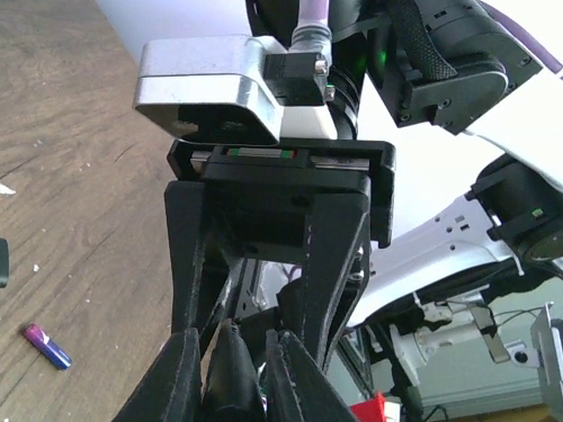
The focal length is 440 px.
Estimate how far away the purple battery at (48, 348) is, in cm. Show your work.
Real size ≈ 4.4 cm
Edge pixels: (27, 327), (67, 367)
Apparent size = √((67 - 27)² + (367 - 327)²) = 57 px
Depth = focal length · real size / apparent size = 440 · 4.4 / 57 = 34.0 cm
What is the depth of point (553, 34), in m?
0.646
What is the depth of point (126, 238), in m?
0.485
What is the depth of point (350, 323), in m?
0.505
